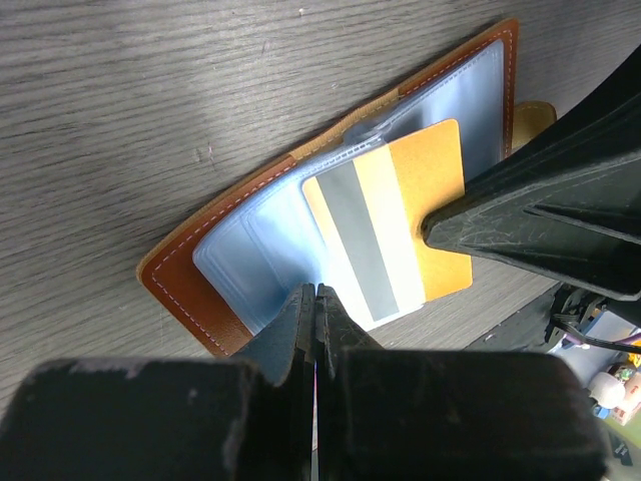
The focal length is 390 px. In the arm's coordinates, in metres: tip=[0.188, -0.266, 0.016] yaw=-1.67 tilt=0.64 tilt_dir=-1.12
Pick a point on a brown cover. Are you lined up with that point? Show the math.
Brown cover: pixel (167, 273)
Where the gripper would land if it went straight down: (301, 279)
Gap right in the picture ~ -0.049 m
Gap up in the picture ~ 0.023 m
Picture right, in the arm's axes = (cos(yaw), sin(yaw)) = (cos(-1.67), sin(-1.67)) = (-0.099, -0.995)
Picture up, in the arm's axes = (-sin(yaw), cos(yaw)) = (0.995, -0.099)
Move = gap right * picture right + gap up * picture up = -0.049 * (-0.099, -0.995) + 0.023 * (0.995, -0.099) = (0.028, 0.046) m
New position = tip + move = (0.188, -0.266) + (0.028, 0.046) = (0.216, -0.220) m
Length of the move = sqrt(0.028**2 + 0.046**2) = 0.054 m
Lined up (within 0.02 m)? 0.054 >= 0.02, so no
